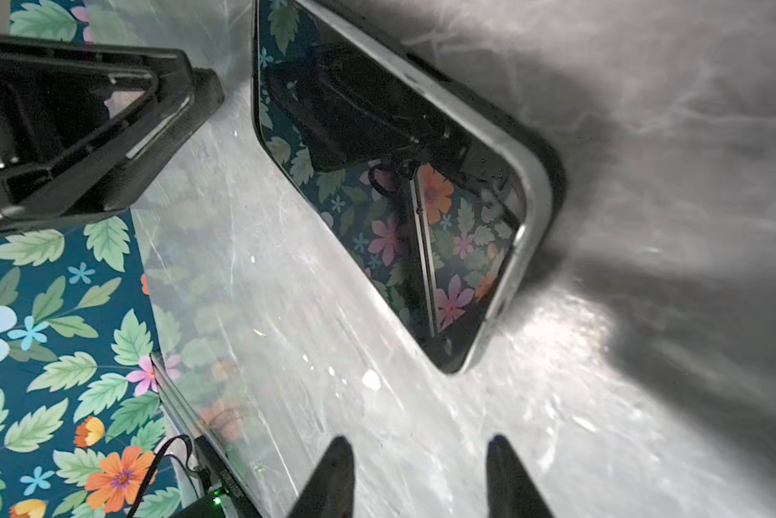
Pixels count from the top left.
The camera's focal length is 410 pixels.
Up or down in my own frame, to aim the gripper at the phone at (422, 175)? In gripper coordinates, pointing straight at the phone at (422, 175) requires the gripper to move up.
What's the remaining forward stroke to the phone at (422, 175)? The fingertips would come level with the phone at (422, 175) after a forward move of 4.6 cm.
